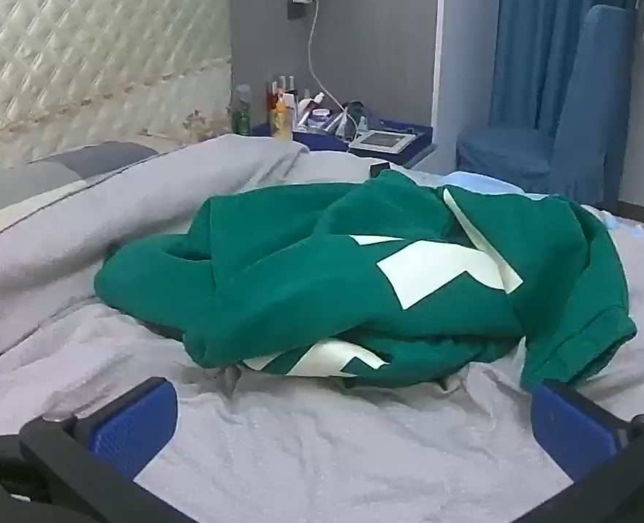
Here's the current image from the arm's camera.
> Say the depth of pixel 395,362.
Roughly 48.3 cm.
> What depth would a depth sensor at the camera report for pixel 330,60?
172.1 cm, roughly.
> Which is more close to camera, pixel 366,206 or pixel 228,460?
Looks like pixel 228,460.
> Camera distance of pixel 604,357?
About 42.8 cm.
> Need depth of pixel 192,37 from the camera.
124.7 cm, roughly.
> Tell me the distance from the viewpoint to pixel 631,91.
Approximately 204.8 cm.
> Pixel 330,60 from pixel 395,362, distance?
Around 144.9 cm.
